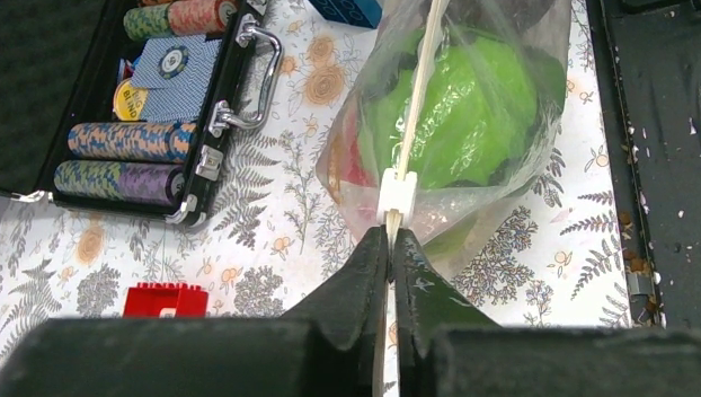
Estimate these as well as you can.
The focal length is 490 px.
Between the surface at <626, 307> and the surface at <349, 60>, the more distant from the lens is the surface at <349, 60>.
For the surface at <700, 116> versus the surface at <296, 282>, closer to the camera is the surface at <700, 116>.
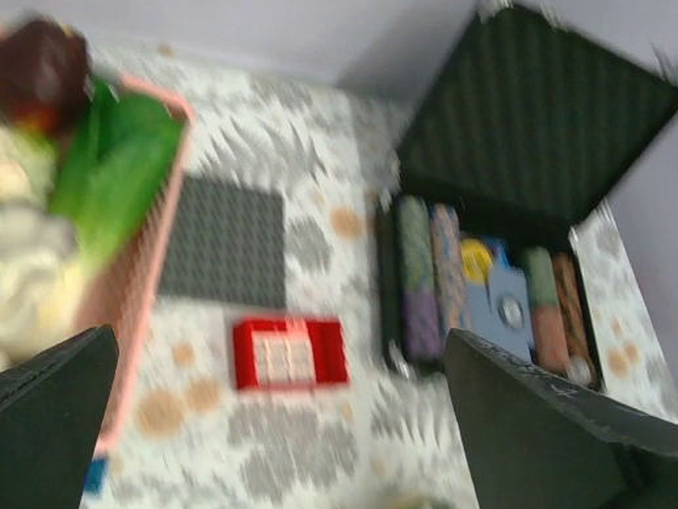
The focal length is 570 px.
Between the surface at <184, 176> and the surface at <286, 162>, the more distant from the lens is the surface at <286, 162>.
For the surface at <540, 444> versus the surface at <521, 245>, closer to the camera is the surface at <540, 444>.
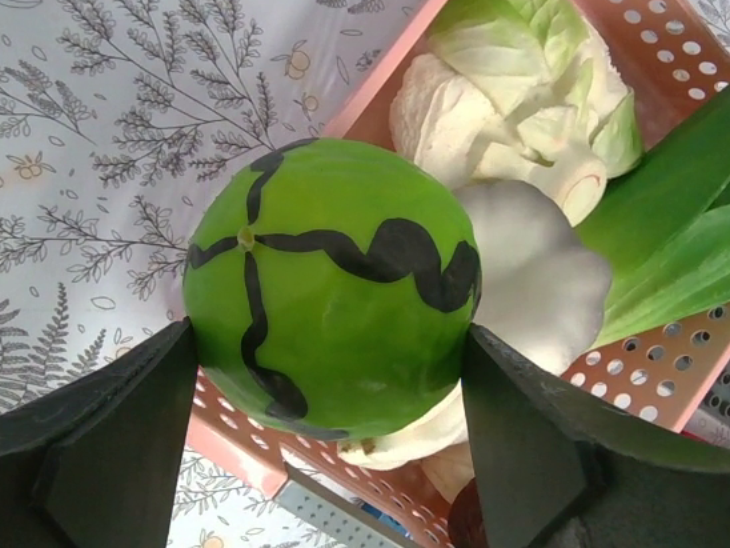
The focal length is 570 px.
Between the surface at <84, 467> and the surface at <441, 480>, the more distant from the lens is the surface at <441, 480>.
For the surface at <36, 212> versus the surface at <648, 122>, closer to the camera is the surface at <36, 212>.
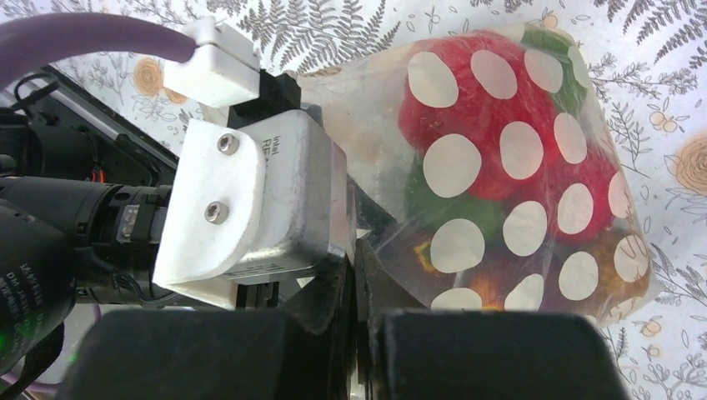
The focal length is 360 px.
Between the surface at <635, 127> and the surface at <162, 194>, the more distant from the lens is the surface at <635, 127>.
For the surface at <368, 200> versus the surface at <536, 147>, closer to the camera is the surface at <368, 200>.
